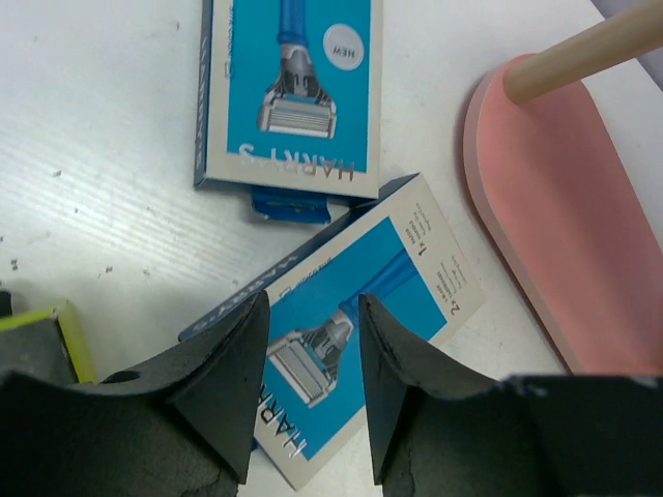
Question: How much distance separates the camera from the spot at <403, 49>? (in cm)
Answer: 31.8 cm

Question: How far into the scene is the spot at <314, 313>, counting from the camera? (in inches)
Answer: 9.6 in

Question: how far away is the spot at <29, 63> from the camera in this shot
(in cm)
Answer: 20.8 cm

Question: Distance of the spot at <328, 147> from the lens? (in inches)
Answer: 9.8 in

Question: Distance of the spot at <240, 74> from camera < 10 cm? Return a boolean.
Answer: false

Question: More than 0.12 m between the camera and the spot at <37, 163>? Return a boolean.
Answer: true

